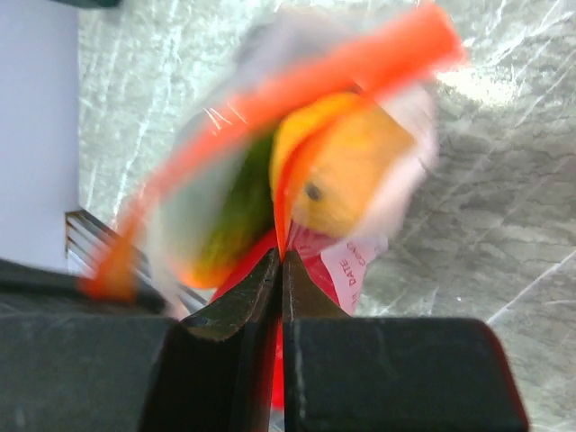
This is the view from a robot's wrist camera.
How far is the point at (510, 136) from where the picture was taken, in centimeters? Return JSON.
=> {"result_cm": 21.8}
How far back from the lens is the point at (557, 355), in centimeters? Return JSON.
=> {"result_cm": 22.1}
What's the depth of the point at (447, 118) in this frame, in centimeters? Return JSON.
=> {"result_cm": 23.8}
Along the viewing direction, how far away is the point at (117, 128), in centimeters? Return JSON.
=> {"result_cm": 49.2}
Which has the larger distance to the camera, the point at (495, 186) or the point at (68, 43)? Return JSON.
=> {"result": "point at (68, 43)"}
Kindly provide the distance between the point at (495, 186) and the point at (447, 118). In centimeters, please. Return JSON.
=> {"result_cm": 5.5}
Quick sanity check: the point at (504, 163) more than 10 cm out from the camera? Return JSON.
=> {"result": true}
